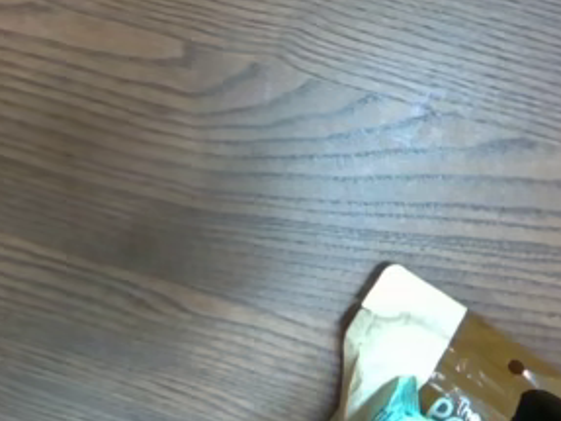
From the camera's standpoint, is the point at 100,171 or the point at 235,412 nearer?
the point at 100,171

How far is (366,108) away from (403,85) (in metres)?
0.022

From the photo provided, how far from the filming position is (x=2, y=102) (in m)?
0.314

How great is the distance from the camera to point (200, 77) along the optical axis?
1.056ft

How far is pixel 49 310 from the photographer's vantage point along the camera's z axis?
0.328m

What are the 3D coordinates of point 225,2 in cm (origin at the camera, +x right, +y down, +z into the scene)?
(-2.9, -10.5, 31.9)

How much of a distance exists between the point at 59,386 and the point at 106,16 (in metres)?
0.198

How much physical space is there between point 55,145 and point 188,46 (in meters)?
0.086

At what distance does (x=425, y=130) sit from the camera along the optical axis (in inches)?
13.19

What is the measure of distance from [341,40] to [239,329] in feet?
0.520

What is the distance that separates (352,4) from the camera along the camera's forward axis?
0.325 m

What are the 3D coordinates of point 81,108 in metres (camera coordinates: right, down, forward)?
(-0.104, -0.053, 0.318)

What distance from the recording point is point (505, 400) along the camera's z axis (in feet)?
1.053

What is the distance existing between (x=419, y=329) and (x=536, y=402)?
23.2cm

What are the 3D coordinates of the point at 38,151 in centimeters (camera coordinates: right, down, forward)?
(-12.7, -3.1, 31.8)

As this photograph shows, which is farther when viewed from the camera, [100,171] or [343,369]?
[343,369]

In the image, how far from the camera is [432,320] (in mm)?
326

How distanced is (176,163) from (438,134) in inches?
5.30

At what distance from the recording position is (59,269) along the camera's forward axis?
1.069 ft

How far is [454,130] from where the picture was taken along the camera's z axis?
337 mm
